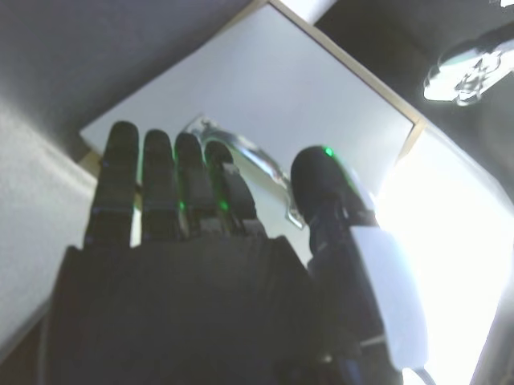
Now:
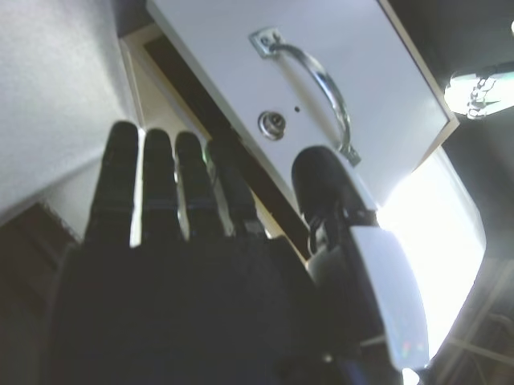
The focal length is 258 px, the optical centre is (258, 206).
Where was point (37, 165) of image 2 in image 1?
[49, 270]
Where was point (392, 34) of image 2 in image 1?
[331, 60]
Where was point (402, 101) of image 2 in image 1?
[358, 122]
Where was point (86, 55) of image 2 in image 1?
[54, 185]
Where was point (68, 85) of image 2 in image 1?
[49, 210]
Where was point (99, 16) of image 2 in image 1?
[52, 158]
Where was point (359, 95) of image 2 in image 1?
[310, 132]
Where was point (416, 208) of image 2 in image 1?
[426, 198]
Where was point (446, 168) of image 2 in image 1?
[447, 146]
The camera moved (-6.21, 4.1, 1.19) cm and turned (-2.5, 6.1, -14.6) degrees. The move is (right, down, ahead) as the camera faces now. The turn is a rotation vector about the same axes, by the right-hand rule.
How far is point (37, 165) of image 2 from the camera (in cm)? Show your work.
In image 1: (49, 270)
Lens distortion: too large to triangulate
Depth: about 27.6 cm
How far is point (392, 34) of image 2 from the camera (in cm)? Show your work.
In image 1: (331, 60)
Lens distortion: too large to triangulate
Depth: about 30.1 cm
